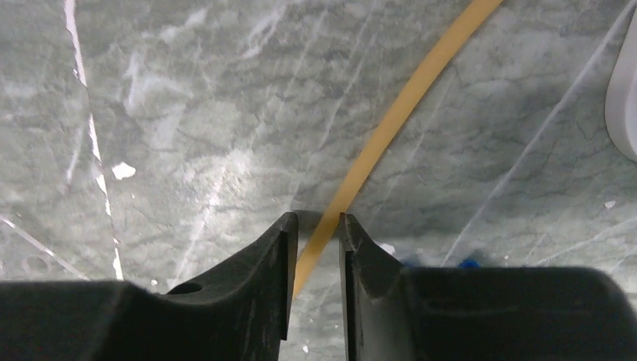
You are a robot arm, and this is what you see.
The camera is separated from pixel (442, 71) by 129 mm.
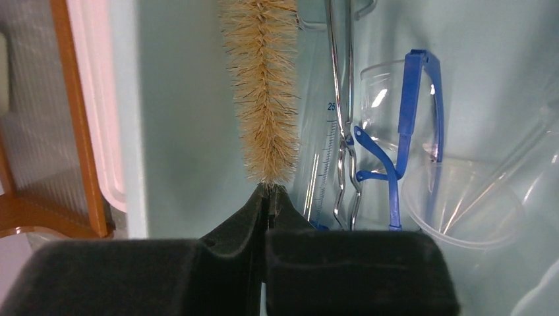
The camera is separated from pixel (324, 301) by 30 mm.
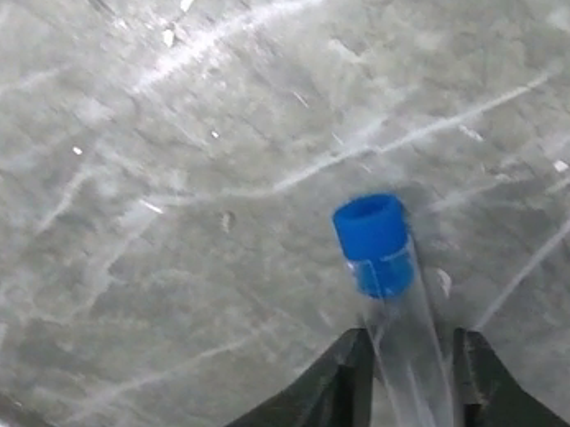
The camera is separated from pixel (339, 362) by 121 mm.
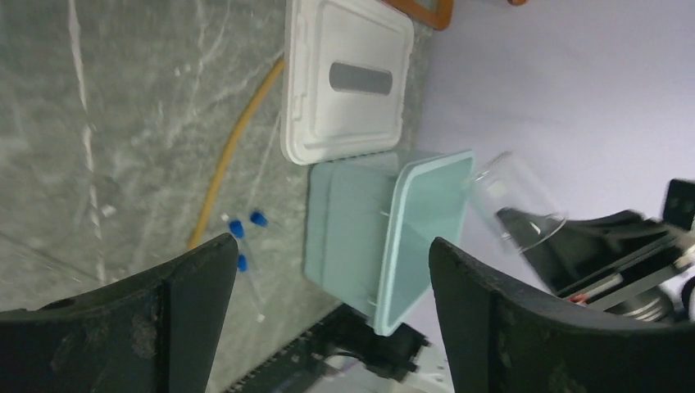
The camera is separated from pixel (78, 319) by 60 mm.
